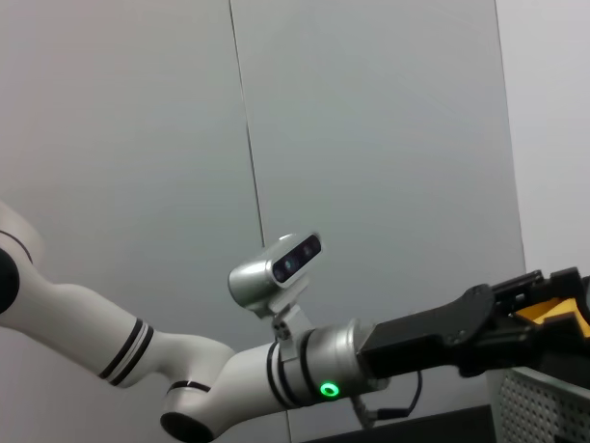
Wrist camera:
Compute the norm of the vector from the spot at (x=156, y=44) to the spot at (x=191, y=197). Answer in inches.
9
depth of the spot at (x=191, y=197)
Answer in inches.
33
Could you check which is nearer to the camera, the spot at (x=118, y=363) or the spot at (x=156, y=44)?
spot at (x=118, y=363)
